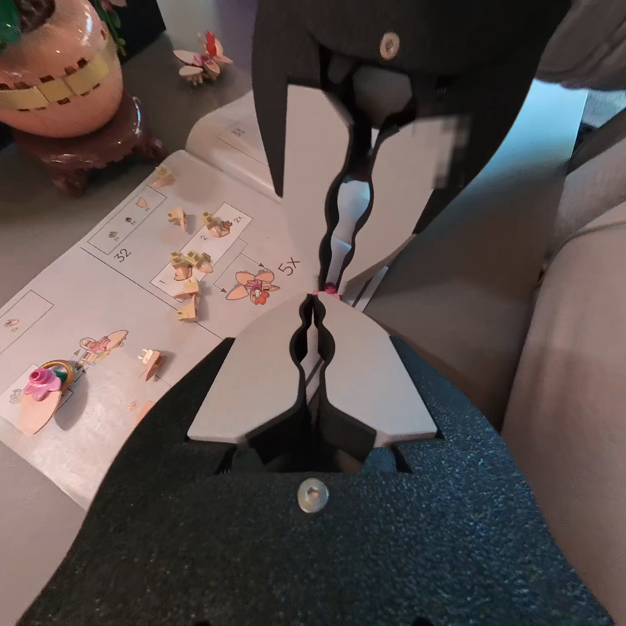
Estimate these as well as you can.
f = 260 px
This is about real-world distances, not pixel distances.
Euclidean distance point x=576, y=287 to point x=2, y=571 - 294mm
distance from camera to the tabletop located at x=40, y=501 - 123mm
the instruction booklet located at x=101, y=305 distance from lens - 155mm
